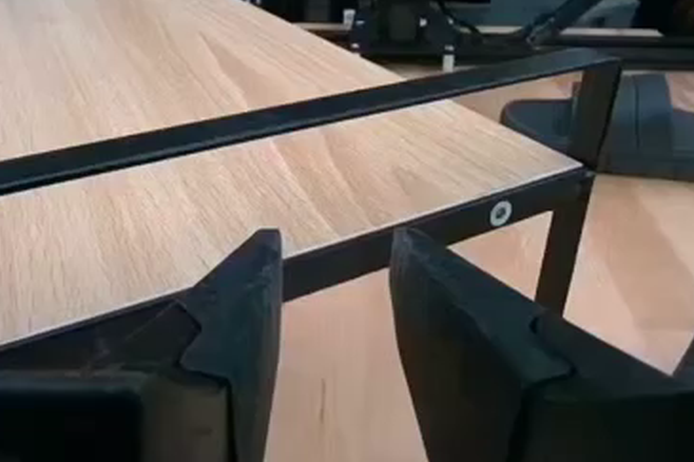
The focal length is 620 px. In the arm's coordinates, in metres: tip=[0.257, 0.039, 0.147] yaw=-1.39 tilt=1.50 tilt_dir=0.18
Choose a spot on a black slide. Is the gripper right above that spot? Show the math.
Black slide: pixel (668, 143)
Going straight down, the gripper lands at: (337, 346)
Error right in the image ≈ 0.275 m
Error up in the image ≈ 0.327 m
Image right, in the arm's axes = (cos(yaw), sin(yaw)) = (cos(-1.39), sin(-1.39)) = (0.180, -0.984)
Image up, in the arm's axes = (-sin(yaw), cos(yaw)) = (0.984, 0.180)
Move = error right × image right + error up × image up = 0.275 × (0.180, -0.984) + 0.327 × (0.984, 0.180) = (0.371, -0.212) m
Goal = tip + move = (0.257, 0.039) + (0.371, -0.212) = (0.628, -0.173) m
Distance to move = √(0.371² + (-0.212)²) = 0.427 m
Lined up (within 0.02 m)? 0.427 ≥ 0.02, so no
